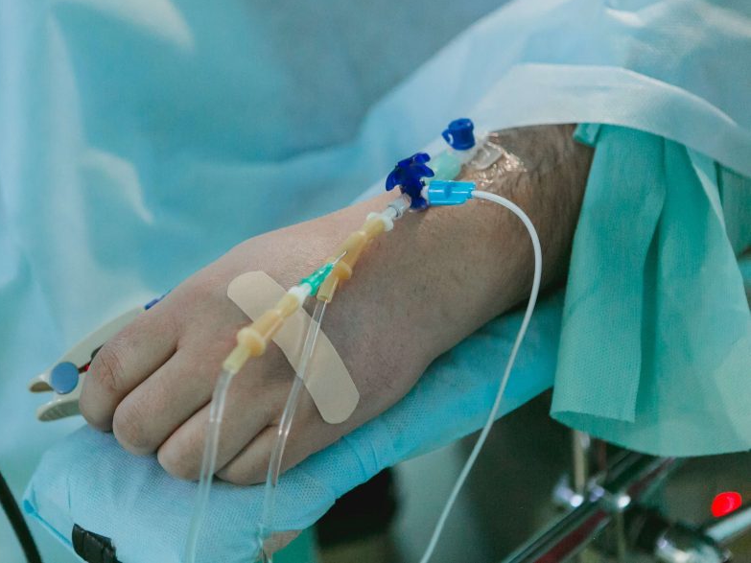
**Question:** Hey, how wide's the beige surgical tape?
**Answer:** Around 1.7cm.

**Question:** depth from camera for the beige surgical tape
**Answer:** Around 49.0cm.

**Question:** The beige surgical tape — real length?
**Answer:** Around 6.8cm.

